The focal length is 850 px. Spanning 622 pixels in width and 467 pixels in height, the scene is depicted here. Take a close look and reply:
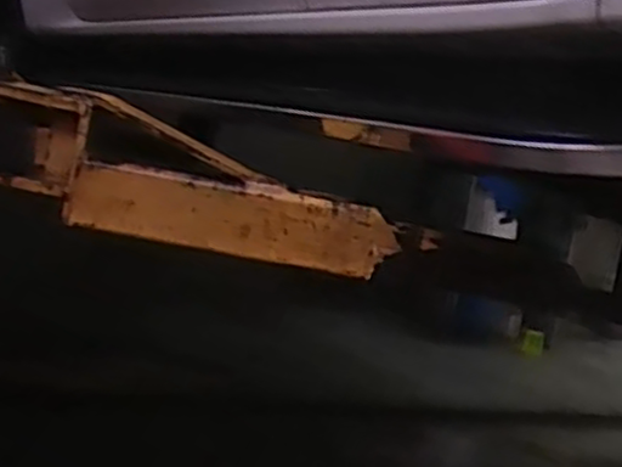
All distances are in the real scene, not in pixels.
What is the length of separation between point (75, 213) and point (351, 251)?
1.230ft

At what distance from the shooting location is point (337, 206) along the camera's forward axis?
115.0 cm

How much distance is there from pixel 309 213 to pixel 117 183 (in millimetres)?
260

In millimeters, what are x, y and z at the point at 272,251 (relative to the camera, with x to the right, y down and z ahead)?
(-52, 24, 1152)

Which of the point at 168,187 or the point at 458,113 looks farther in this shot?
the point at 458,113

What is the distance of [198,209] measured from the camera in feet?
3.75

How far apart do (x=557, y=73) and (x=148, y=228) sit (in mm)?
569

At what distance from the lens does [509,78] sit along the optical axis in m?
1.16

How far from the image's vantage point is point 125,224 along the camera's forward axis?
115.8 cm

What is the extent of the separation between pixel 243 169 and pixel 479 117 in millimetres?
337

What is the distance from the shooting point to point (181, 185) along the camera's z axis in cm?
112.4

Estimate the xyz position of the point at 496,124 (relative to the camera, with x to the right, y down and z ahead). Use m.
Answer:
(0.249, -0.146, 1.165)

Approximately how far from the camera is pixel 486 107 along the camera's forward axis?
1203 mm

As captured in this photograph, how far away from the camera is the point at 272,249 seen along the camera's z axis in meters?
1.15

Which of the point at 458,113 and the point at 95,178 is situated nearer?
the point at 95,178

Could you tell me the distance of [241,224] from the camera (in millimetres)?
1131

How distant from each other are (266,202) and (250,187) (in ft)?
0.10

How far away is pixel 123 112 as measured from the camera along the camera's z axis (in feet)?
3.78

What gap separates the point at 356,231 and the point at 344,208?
3.5 cm

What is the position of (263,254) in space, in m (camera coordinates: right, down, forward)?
(-0.066, 0.029, 1.171)
